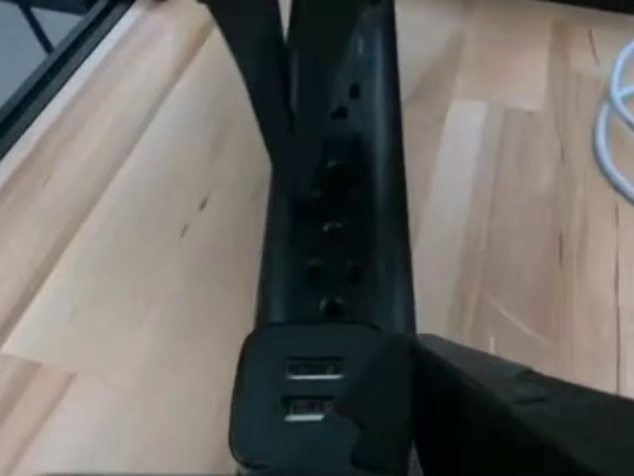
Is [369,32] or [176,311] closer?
[176,311]

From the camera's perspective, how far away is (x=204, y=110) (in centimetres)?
27.3

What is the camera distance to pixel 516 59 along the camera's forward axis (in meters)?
0.287

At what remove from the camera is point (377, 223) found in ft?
0.601

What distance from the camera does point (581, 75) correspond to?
10.96 inches

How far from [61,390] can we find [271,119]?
0.377 feet

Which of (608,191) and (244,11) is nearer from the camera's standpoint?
(244,11)

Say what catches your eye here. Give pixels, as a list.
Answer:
- charger block [299, 400]

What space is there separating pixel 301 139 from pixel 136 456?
0.112 m

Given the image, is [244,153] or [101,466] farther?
[244,153]

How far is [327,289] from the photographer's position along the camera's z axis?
0.553 feet

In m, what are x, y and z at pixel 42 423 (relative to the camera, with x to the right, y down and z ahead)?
(-0.089, 0.060, 0.186)

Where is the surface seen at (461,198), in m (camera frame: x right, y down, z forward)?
(0.061, -0.016, 0.235)

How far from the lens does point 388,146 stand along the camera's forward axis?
209mm

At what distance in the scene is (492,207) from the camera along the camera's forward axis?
23.1 centimetres

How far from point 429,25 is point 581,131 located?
0.104m

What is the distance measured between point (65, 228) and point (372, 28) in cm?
15.7

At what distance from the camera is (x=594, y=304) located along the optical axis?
0.202 metres
